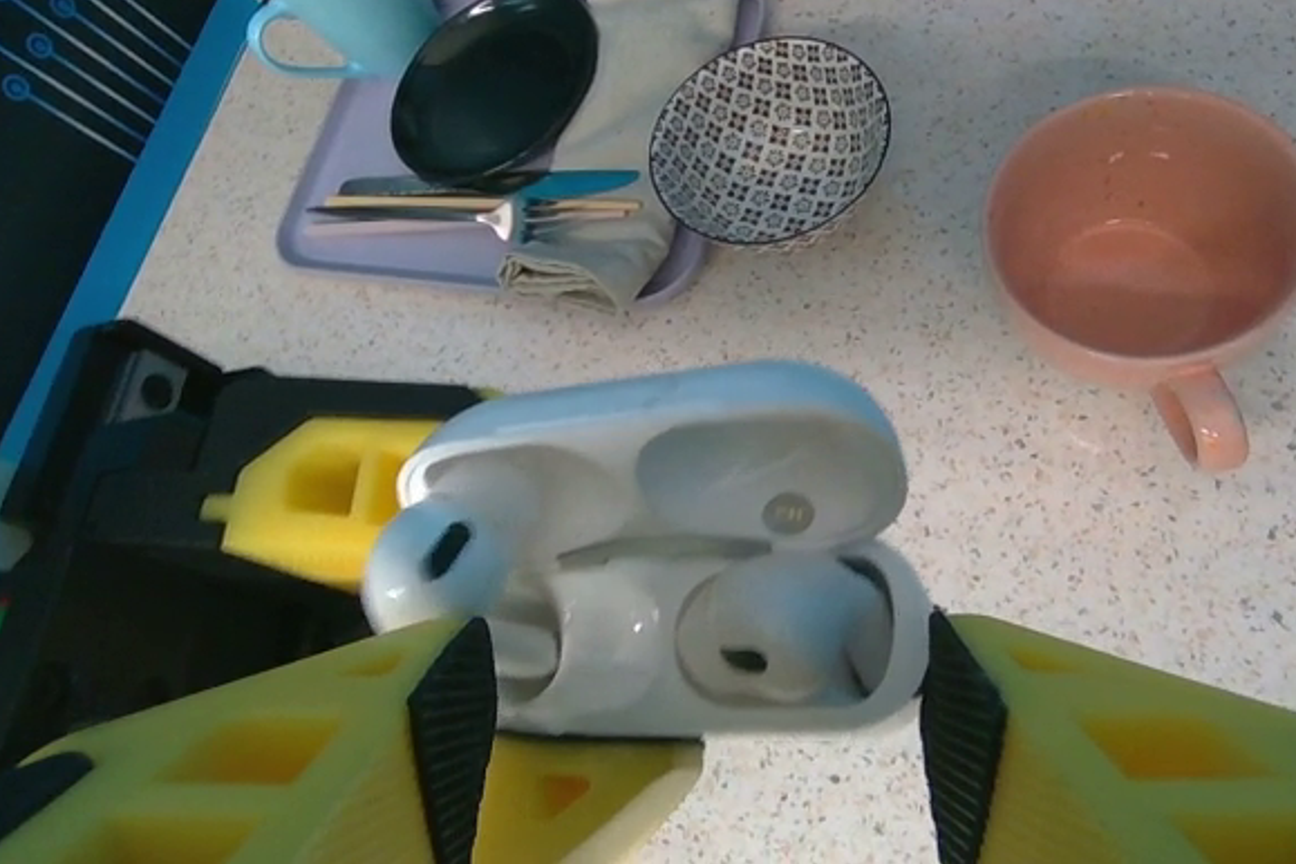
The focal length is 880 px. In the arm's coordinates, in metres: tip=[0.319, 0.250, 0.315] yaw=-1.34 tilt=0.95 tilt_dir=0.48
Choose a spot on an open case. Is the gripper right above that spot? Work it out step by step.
Open case: pixel (708, 466)
Where the gripper would land: (731, 671)
Gap right in the picture ≈ 0.003 m
Gap up in the picture ≈ 0.020 m
Picture right, in the arm's axes = (cos(yaw), sin(yaw)) = (cos(-1.34), sin(-1.34)) = (0.229, -0.973)
Picture up, in the arm's axes = (-sin(yaw), cos(yaw)) = (0.973, 0.229)
Move = gap right × picture right + gap up × picture up = 0.003 × (0.229, -0.973) + 0.020 × (0.973, 0.229) = (0.020, 0.002) m
New position = tip + move = (0.319, 0.250) + (0.020, 0.002) = (0.339, 0.252) m
Distance to move = √(0.020² + 0.002²) = 0.02010 m
Lined up (within 0.02 m)? 0.02010 ≥ 0.02, so no
